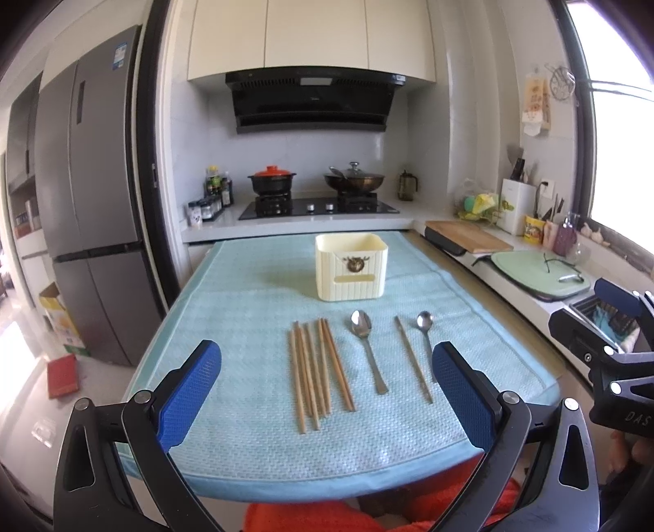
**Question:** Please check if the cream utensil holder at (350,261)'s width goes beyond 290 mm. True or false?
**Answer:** False

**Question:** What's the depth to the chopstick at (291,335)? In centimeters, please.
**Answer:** 47.7 cm

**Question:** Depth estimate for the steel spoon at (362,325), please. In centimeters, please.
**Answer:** 47.7 cm

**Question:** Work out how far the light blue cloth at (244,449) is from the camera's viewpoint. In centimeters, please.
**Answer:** 25.5 cm

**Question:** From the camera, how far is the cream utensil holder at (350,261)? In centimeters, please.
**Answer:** 53.9 cm

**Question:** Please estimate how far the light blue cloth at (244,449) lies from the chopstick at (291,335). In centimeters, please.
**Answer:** 24.9 cm

